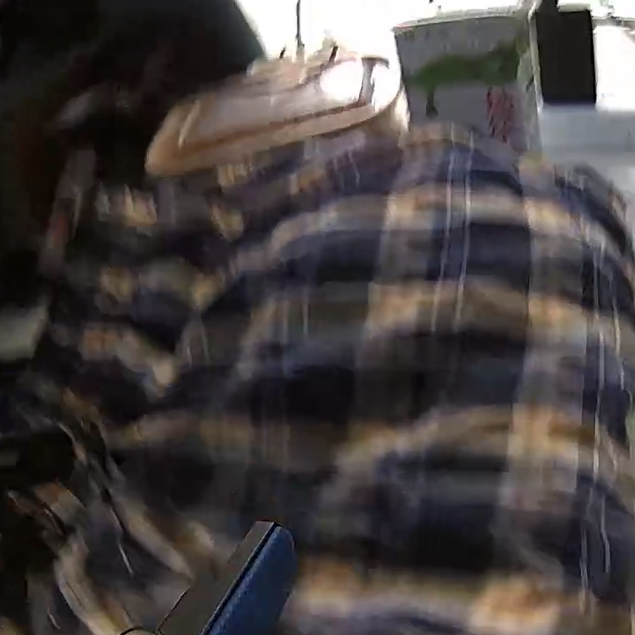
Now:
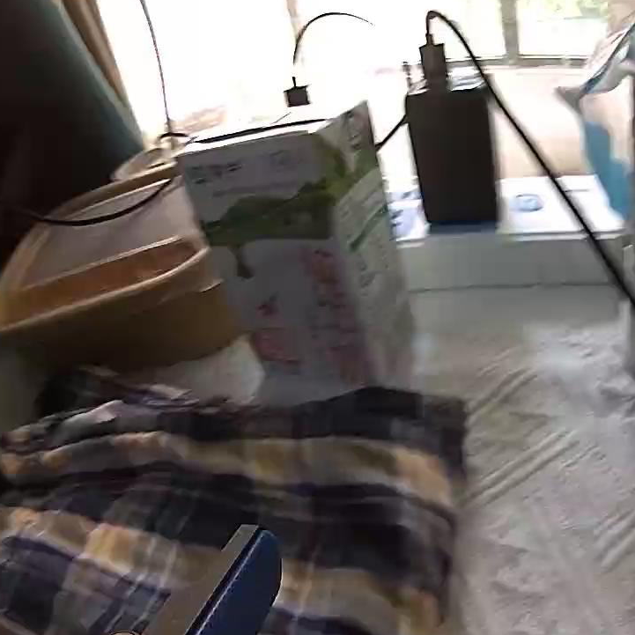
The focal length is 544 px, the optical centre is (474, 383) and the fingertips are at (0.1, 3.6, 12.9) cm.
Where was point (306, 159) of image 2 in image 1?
[502, 26]
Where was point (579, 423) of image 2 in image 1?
out of view
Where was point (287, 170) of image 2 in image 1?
[485, 33]
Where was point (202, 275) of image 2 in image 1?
[390, 115]
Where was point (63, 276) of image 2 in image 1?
[229, 128]
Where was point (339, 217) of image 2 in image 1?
[520, 69]
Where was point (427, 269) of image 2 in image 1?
[546, 132]
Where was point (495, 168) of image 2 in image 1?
[596, 65]
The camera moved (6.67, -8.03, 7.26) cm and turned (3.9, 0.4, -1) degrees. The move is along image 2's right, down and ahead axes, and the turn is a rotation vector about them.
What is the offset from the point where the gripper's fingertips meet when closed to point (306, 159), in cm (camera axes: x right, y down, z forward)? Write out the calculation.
Same point in image 1: (502, 26)
Lens distortion: too large to triangulate
Estimated depth ~ 15.5 cm
Right of the camera ~ -5.3 cm
Down from the camera ~ -7.1 cm
From the fingertips = (right, down, depth) - fingertips = (-5.3, -7.1, 15.5) - (0.1, 3.6, 12.9) = (-5.4, -10.7, 2.6) cm
If I closed now, would that point be between the fingertips? no
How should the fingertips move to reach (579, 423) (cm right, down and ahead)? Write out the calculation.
Same point in image 1: out of view, so can't triangulate
Estimated depth ~ 20.2 cm
Right of the camera = (x - centre x) * depth / focal length = (579 - 474) * 20.2 / 544 = 3.9 cm
Down from the camera = (y - centre y) * depth / focal length = (423 - 383) * 20.2 / 544 = 1.5 cm
From the fingertips = (right, down, depth) - fingertips = (3.9, 1.5, 20.2) - (0.1, 3.6, 12.9) = (3.8, -2.1, 7.3) cm
If I closed now, would that point be between the fingertips? no
